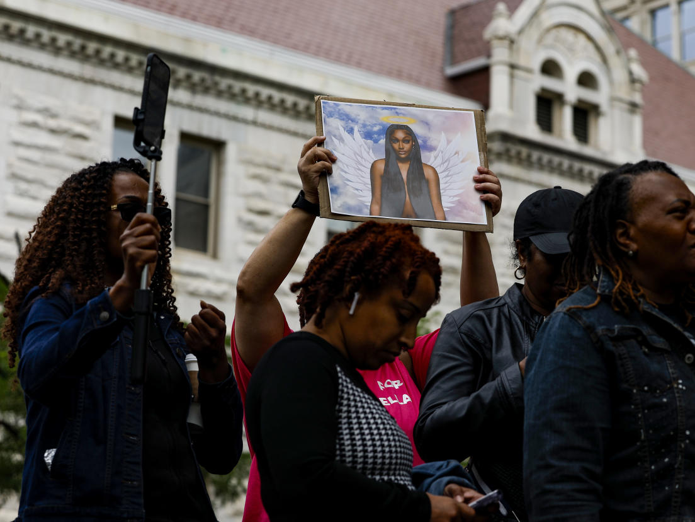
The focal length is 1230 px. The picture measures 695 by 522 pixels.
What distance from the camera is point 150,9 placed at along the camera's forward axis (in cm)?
1792

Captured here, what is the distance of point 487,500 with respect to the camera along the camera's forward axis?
3498mm

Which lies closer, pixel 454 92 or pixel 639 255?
pixel 639 255

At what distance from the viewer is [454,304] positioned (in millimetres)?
19405

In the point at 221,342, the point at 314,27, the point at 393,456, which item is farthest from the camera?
the point at 314,27

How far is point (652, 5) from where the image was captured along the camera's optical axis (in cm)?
3943

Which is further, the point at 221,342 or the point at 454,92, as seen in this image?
the point at 454,92

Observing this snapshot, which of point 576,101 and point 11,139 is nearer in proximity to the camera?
point 11,139

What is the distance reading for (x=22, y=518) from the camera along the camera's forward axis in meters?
4.10

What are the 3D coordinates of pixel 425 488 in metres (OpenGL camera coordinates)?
(0.23, -0.68, -3.68)

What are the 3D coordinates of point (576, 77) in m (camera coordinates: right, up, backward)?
(4.16, 3.32, -22.25)

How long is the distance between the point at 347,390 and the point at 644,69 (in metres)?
24.2

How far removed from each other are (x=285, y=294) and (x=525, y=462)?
1405cm

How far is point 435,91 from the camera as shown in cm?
2041

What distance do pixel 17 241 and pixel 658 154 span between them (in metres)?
15.5

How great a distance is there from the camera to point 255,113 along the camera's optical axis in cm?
1841

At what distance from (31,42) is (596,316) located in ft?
45.8

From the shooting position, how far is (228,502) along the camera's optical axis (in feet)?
44.3

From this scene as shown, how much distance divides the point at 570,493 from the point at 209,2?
1659 centimetres

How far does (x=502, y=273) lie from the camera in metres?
19.6

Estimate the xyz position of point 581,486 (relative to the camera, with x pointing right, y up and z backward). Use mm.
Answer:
(667, -640, -3489)

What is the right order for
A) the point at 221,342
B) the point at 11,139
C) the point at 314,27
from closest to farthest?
the point at 221,342 < the point at 11,139 < the point at 314,27

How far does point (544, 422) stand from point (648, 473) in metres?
0.33
